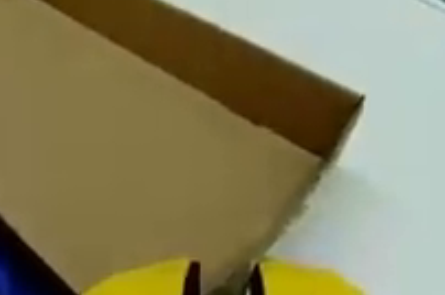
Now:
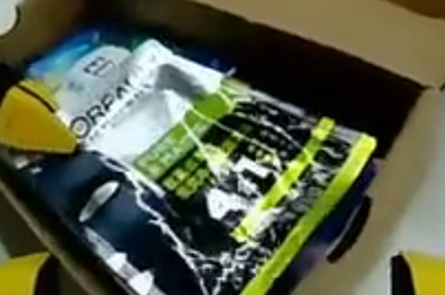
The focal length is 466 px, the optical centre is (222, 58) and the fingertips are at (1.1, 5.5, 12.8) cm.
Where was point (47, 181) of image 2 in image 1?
out of view
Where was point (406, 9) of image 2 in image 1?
[231, 112]
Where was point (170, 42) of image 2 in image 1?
out of view
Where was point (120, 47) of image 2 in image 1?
out of view
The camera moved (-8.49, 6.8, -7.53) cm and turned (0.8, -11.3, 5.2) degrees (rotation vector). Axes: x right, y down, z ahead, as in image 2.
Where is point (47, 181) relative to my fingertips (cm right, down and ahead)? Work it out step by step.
Match in image 1: out of view, so can't triangulate
Depth by eye ≈ 22.3 cm
Right of the camera ≈ -9.1 cm
Down from the camera ≈ 6.4 cm
Offset = (right, down, depth) - fingertips = (-9.1, 6.4, 22.3) - (1.1, 5.5, 12.8) = (-10.2, 0.9, 9.5) cm
If I closed now, would that point be between the fingertips? no
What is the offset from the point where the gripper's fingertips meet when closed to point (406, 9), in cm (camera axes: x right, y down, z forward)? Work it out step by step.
Match in image 1: (231, 112)
Lens distortion: noticeable, but triangulation still works here
Corrected for the turn = (231, 112) rotated by (-0.8, 11.3, -5.2) degrees = (330, 115)
Shift in y = 115 - 9 = 106 px
Pixels from centre = 115 - 58 = 57 px
Depth = (focal length × move down - pixels from centre × move ahead) / shift = (466 × 6.8 - 57 × (-7.53)) / 106 = (3168.8 - (-429.21)) / 106 = 3598.01 / 106 = 33.9 cm
Right of the camera ≈ 14.2 cm
Down from the camera ≈ -3.8 cm
Offset = (right, down, depth) - fingertips = (14.2, -3.8, 33.9) - (1.1, 5.5, 12.8) = (13.1, -9.3, 21.1) cm
If I closed now, would that point be between the fingertips? no
